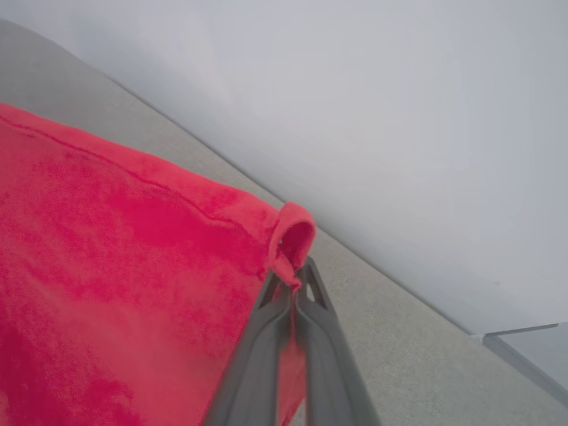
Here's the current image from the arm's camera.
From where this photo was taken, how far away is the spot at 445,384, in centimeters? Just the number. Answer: 29.6
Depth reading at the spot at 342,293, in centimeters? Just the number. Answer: 31.4
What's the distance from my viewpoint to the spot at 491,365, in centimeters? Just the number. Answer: 32.0
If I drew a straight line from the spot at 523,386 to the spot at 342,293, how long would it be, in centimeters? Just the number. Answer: 24.1
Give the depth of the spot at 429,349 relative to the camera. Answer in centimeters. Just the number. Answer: 31.0
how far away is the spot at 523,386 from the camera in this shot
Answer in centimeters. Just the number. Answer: 32.0
